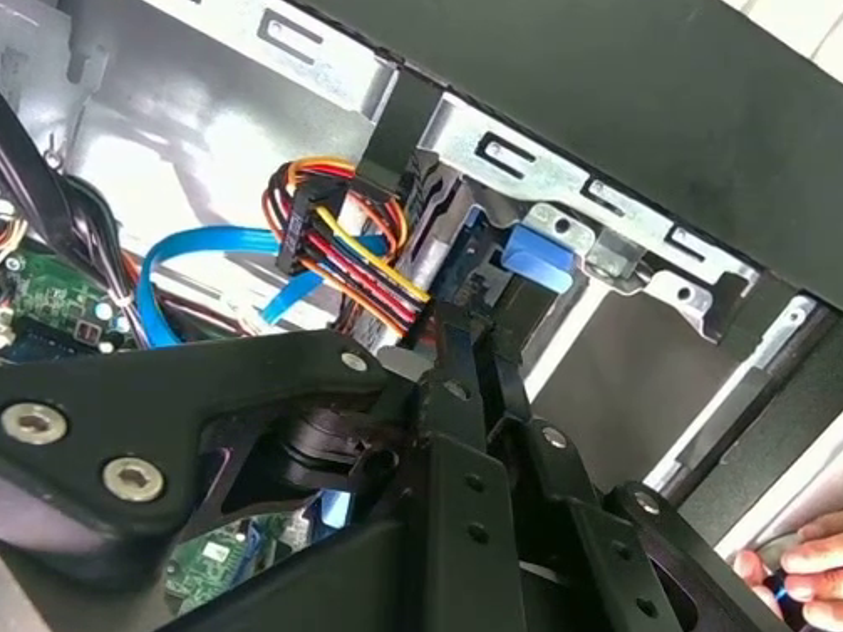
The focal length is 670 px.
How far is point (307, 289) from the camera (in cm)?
25.2
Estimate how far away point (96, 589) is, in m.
0.069
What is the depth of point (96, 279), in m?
0.245
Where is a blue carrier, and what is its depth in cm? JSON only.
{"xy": [538, 257], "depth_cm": 15.2}
